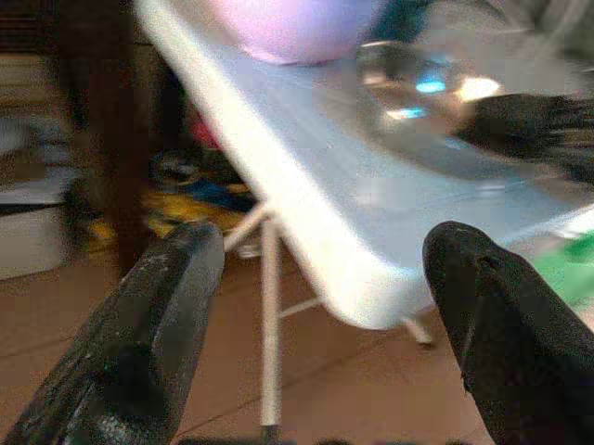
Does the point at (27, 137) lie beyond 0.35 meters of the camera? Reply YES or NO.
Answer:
YES.
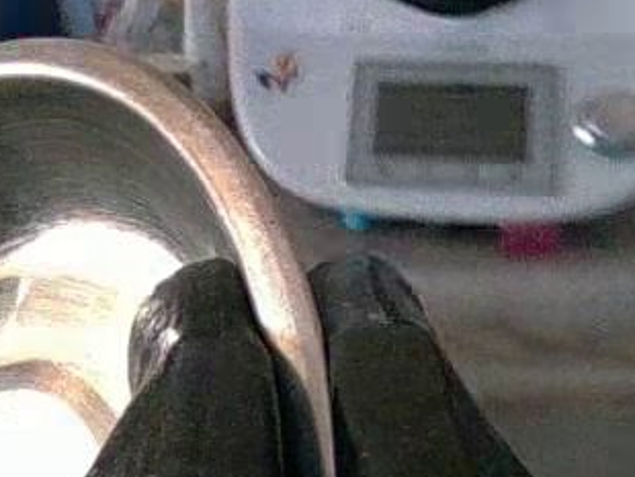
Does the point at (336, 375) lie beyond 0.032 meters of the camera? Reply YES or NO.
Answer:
YES.
